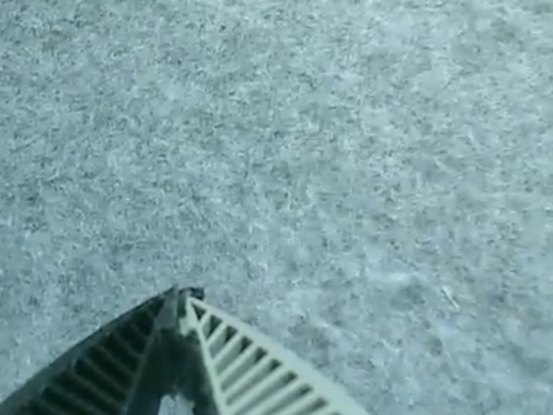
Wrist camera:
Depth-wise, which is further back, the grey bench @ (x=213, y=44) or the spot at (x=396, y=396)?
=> the grey bench @ (x=213, y=44)
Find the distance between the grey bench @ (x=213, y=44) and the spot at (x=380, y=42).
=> about 5 centimeters
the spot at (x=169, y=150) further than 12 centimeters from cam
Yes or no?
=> yes
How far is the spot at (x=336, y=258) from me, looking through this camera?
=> about 19 centimeters
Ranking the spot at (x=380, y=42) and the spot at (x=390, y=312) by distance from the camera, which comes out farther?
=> the spot at (x=380, y=42)
